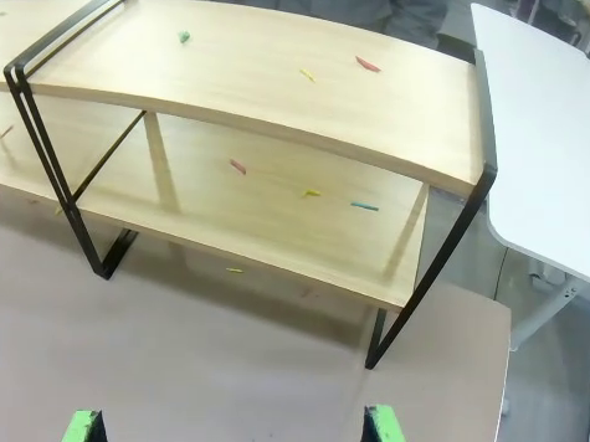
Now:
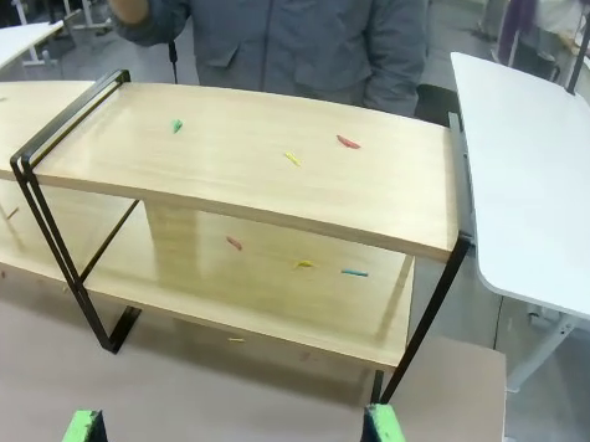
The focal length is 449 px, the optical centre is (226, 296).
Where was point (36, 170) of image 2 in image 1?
[31, 80]
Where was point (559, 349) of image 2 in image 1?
[560, 314]
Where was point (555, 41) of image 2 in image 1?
[578, 8]
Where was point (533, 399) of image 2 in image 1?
[528, 360]
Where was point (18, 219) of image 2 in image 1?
[11, 137]
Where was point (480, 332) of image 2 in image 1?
[482, 286]
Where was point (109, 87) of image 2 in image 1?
[114, 0]
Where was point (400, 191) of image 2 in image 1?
[422, 119]
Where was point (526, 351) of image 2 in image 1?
[527, 311]
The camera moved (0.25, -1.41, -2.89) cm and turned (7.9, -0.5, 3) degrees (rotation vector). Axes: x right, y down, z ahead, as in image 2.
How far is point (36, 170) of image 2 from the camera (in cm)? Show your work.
In image 1: (31, 80)
Lens distortion: too large to triangulate
Estimated depth ~ 40.9 cm
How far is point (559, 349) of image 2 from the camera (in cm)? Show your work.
In image 1: (560, 314)
Lens distortion: too large to triangulate
Estimated depth ~ 141.4 cm
